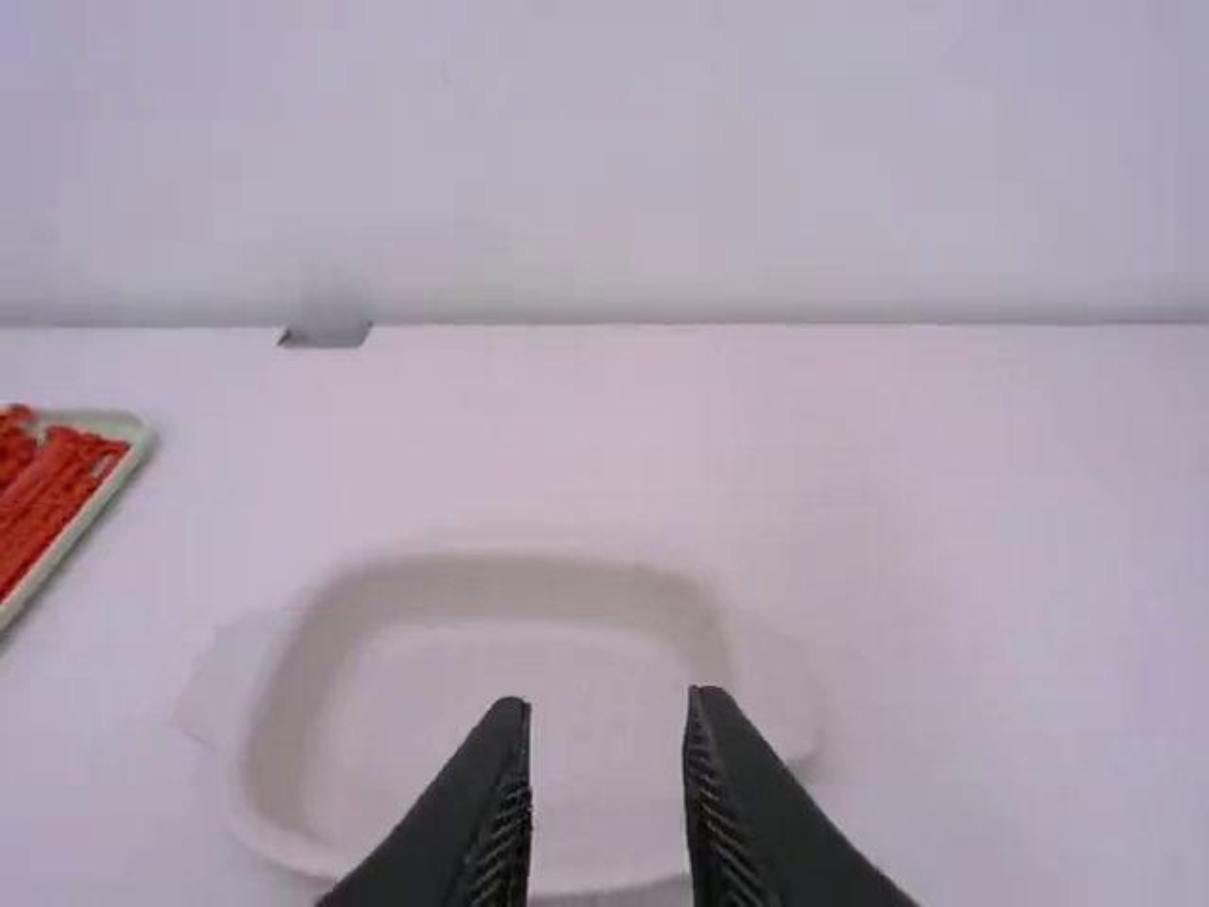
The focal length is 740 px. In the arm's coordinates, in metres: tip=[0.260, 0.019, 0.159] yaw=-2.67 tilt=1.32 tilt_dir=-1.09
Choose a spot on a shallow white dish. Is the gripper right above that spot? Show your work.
Shallow white dish: pixel (499, 660)
Going straight down, the gripper lands: below the picture
Gap right in the picture ~ -0.054 m
Gap up in the picture ~ 0.147 m
Picture right, in the arm's axes = (cos(yaw), sin(yaw)) = (cos(-2.67), sin(-2.67)) = (-0.891, -0.454)
Picture up, in the arm's axes = (-sin(yaw), cos(yaw)) = (0.454, -0.891)
Move = gap right * picture right + gap up * picture up = -0.054 * (-0.891, -0.454) + 0.147 * (0.454, -0.891) = (0.115, -0.106) m
Target = tip + move = (0.260, 0.019) + (0.115, -0.106) = (0.375, -0.087) m
Distance to move = sqrt(0.115**2 + (-0.106)**2) = 0.156 m
Lined up (within 0.02 m)? 0.156 >= 0.02, so no
